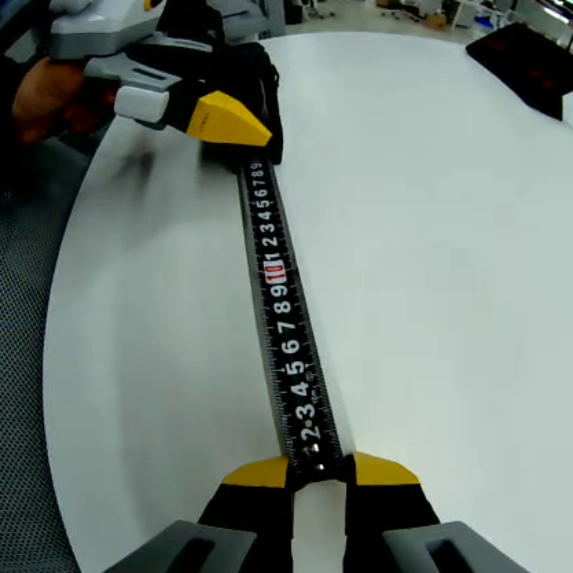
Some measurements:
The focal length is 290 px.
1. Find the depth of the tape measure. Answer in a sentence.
The camera is separated from the tape measure by 11.6 centimeters.
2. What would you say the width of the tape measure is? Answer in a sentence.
In reality, the tape measure is 2.1 centimeters wide.
